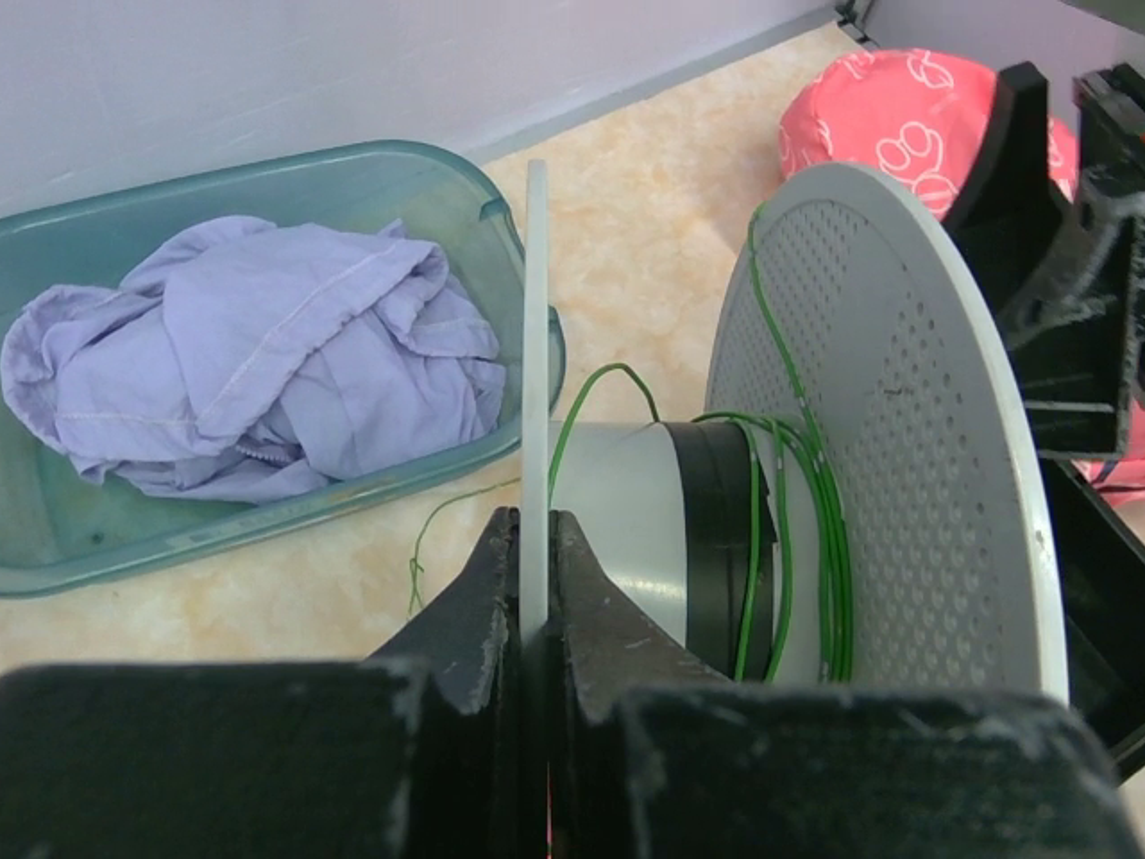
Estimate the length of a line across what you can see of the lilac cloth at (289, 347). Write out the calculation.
True span ≈ 27.3 cm
Edges: (23, 423), (467, 297)
Apparent span = √((467 - 23)² + (423 - 297)²) = 462 px
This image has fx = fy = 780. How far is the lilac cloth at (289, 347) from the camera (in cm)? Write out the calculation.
Depth = focal length · true span / apparent span = 780 · 27.3 / 462 = 46.1 cm
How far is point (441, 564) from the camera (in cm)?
48.0
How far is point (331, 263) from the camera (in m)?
0.477
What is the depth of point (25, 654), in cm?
43.7
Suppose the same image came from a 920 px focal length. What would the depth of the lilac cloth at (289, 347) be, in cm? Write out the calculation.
Depth = focal length · true span / apparent span = 920 · 27.3 / 462 = 54.4 cm
